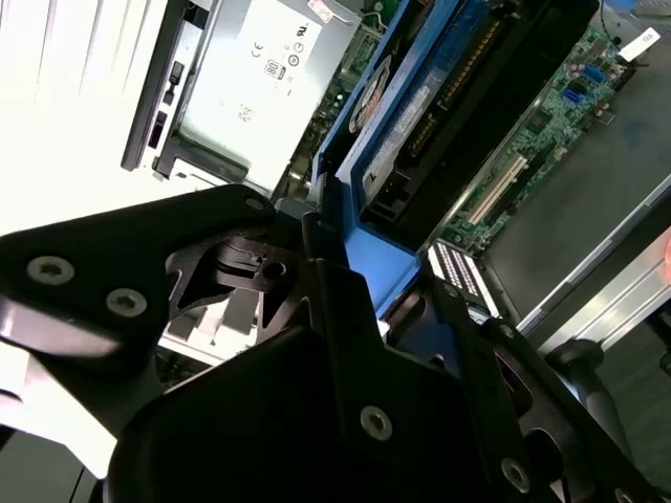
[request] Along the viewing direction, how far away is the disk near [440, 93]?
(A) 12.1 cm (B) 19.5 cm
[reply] (A) 12.1 cm
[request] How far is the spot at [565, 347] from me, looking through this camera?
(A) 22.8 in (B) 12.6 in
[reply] (A) 22.8 in
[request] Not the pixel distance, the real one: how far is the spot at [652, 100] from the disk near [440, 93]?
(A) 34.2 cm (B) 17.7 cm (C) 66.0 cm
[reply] (A) 34.2 cm
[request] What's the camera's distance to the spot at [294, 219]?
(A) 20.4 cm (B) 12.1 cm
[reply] (B) 12.1 cm
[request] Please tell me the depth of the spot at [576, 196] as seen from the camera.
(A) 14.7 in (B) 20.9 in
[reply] (A) 14.7 in
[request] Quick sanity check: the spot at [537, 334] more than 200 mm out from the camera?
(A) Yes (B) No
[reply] (A) Yes
